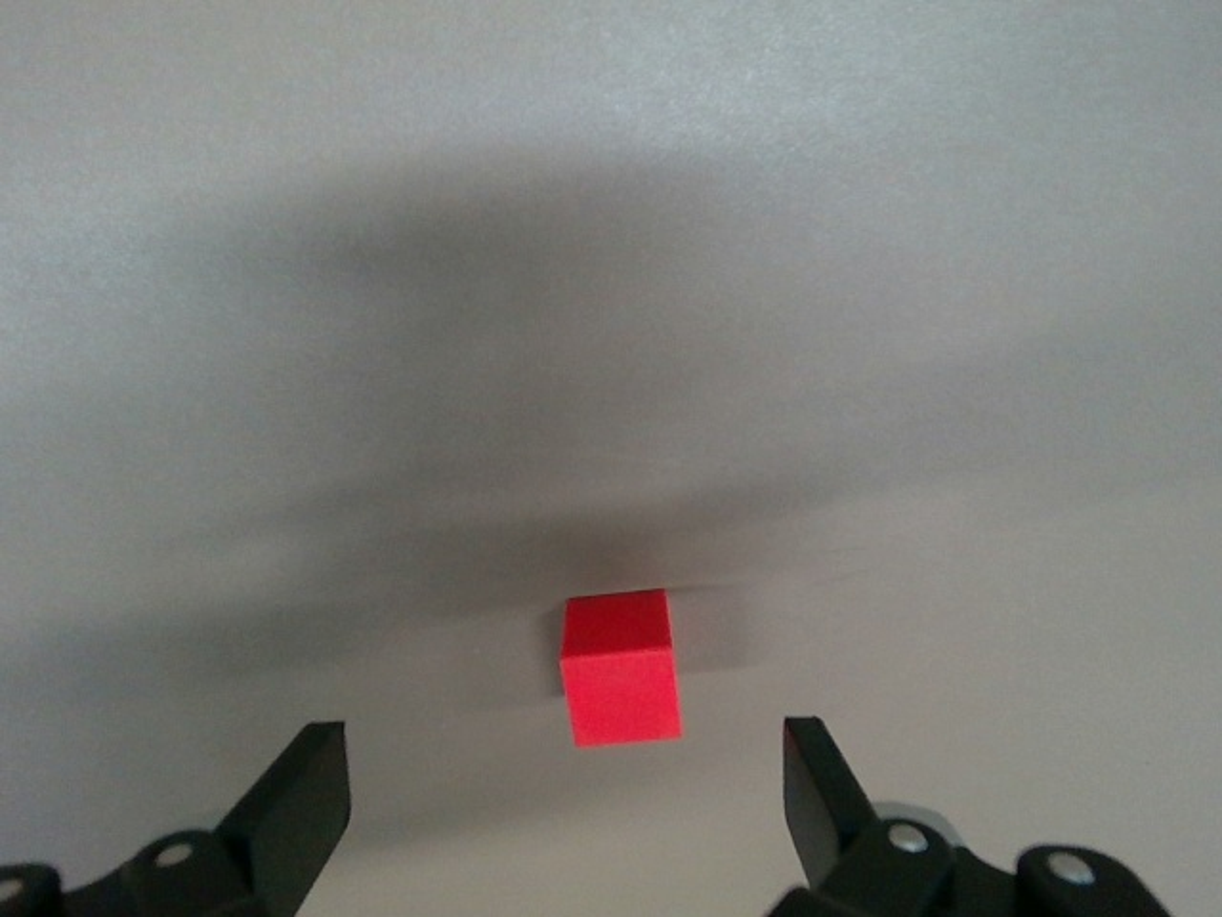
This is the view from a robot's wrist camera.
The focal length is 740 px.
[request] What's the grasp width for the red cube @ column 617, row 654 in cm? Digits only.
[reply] 3
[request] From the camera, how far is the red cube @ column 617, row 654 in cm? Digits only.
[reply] 23
